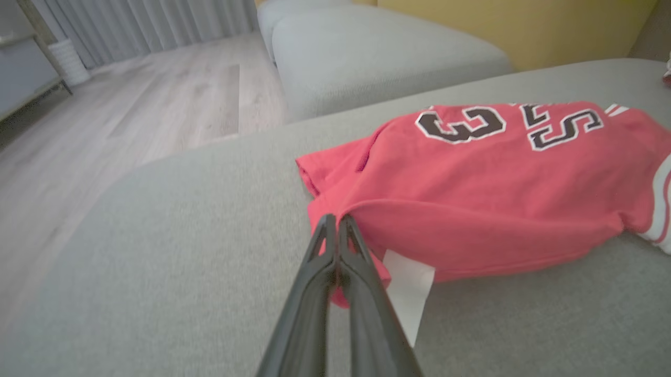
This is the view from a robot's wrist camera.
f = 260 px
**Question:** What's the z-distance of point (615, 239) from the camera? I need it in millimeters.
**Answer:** 187 mm.

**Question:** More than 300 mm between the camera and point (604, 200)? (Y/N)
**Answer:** N.

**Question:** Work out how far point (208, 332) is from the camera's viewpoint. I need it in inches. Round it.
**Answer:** 7 in.

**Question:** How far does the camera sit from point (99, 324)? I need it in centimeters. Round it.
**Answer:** 20 cm.

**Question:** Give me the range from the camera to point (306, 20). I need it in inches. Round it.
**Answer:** 43 in.

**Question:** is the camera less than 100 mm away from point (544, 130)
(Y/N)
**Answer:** N.

